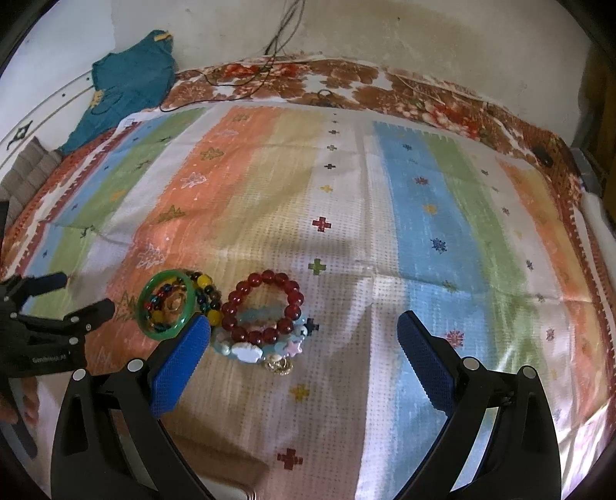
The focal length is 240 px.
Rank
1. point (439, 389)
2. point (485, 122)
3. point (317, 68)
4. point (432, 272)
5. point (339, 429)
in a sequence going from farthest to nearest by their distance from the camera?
point (317, 68) → point (485, 122) → point (432, 272) → point (339, 429) → point (439, 389)

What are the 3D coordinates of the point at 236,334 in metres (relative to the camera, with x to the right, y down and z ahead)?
(-0.055, 0.065, 0.170)

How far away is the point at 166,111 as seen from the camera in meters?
0.485

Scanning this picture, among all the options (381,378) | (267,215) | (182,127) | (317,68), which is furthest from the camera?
(317,68)

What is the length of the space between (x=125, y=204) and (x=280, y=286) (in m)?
0.271

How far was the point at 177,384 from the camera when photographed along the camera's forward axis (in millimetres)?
70

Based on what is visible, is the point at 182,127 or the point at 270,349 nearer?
the point at 270,349

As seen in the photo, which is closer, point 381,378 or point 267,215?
point 381,378

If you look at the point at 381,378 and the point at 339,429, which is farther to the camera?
the point at 381,378

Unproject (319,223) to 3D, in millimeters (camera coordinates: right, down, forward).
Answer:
(13, -30, 253)

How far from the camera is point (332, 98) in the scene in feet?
1.648

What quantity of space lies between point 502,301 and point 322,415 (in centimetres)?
23.3

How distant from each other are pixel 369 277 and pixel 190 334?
0.162 meters

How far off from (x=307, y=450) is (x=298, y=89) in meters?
0.701

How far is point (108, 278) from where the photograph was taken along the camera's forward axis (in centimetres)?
20.2

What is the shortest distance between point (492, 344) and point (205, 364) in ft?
0.904

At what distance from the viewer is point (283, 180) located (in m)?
0.299

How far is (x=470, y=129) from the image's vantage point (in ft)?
1.547

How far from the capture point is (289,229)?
24.8cm

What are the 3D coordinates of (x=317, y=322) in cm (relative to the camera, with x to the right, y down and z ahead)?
(0.8, 5.9, 19.2)

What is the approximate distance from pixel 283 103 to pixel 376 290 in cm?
48.1

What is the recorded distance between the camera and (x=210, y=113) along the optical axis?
431 mm

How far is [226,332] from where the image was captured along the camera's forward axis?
0.180m
